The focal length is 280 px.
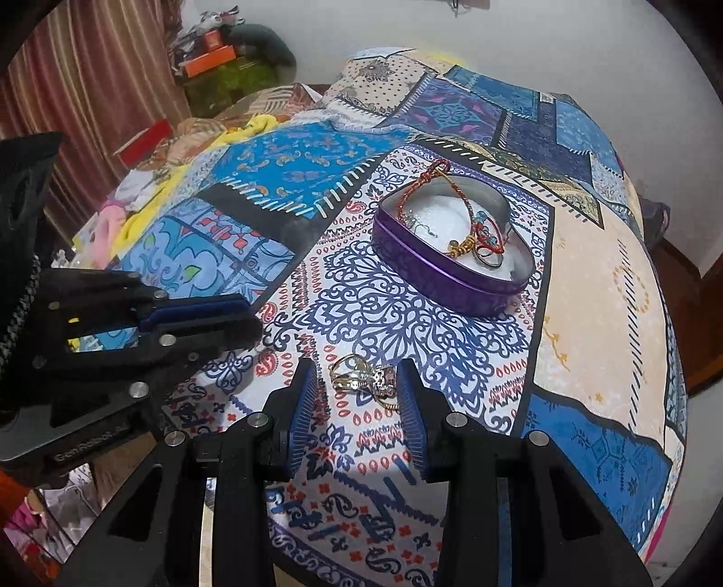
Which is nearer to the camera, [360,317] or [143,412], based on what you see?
[143,412]

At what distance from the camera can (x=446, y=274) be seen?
14.0 centimetres

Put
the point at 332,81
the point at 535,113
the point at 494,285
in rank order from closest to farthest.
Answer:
the point at 494,285
the point at 535,113
the point at 332,81

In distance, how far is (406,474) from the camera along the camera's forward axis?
10.1 centimetres

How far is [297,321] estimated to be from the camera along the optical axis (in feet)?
0.509

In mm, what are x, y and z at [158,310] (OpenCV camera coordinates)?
(-87, 5, 104)

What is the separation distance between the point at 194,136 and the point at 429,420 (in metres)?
1.046

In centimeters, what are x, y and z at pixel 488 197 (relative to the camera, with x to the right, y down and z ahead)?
(10.1, -7.4, 17.9)

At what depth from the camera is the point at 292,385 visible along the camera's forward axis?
0.097m

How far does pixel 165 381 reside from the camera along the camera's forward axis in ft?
0.273

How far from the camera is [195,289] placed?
173 millimetres

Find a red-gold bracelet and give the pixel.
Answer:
(457, 194)

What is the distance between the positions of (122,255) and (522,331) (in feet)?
1.509

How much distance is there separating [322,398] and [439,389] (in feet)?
0.187

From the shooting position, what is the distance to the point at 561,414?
11.1 cm

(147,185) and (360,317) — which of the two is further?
(147,185)

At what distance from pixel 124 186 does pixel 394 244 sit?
36.22 inches

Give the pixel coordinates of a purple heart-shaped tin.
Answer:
(452, 276)

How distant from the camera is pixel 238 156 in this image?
0.280 m
